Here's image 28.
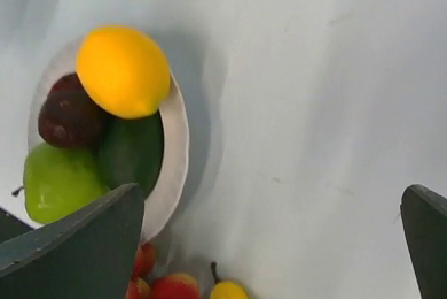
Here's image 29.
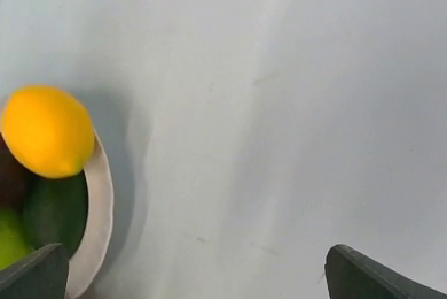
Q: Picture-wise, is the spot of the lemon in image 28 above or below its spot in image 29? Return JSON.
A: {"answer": "above"}
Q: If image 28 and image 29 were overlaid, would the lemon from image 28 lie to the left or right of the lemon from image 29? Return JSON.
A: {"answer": "right"}
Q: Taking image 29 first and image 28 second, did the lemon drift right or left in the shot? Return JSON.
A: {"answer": "right"}
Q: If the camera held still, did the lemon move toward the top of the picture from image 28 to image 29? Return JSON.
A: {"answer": "no"}
